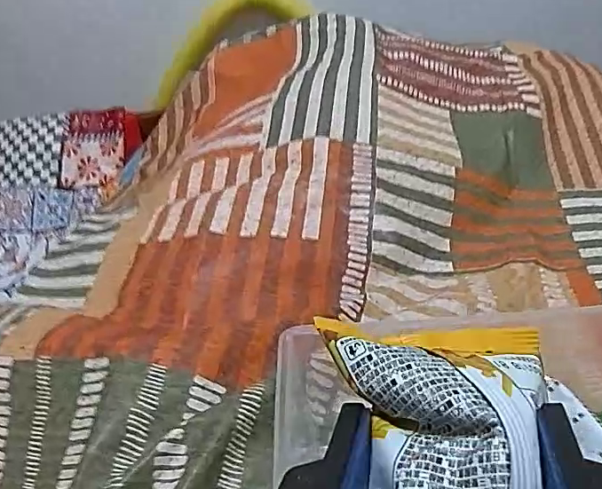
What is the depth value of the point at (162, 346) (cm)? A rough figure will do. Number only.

28

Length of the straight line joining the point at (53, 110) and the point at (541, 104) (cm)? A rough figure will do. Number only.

135

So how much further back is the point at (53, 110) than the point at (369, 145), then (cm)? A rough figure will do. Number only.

96

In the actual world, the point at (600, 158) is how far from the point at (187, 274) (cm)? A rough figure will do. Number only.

43

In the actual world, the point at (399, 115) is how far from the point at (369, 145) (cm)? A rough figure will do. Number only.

6

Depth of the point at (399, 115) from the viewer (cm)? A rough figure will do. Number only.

52

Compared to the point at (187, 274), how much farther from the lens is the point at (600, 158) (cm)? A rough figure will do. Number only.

12

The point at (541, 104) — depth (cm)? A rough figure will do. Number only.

56

